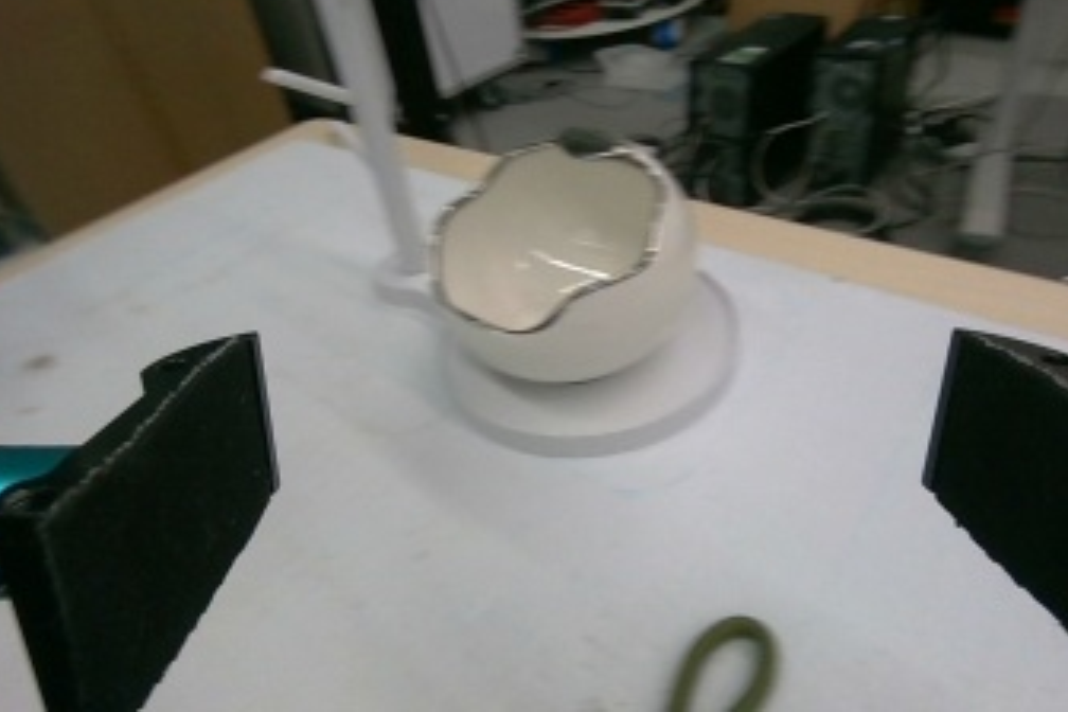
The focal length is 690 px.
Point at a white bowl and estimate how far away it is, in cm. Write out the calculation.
Position in the image: (564, 246)
Edges: (433, 262), (694, 262)
Apparent size = 694 - 433 = 261 px
True size ~ 13.1 cm
Distance from the camera = focal length * true size / apparent size = 690 * 13.1 / 261 = 34.6 cm
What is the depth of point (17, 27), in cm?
155.9
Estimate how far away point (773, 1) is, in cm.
235.9
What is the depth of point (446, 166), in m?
0.665
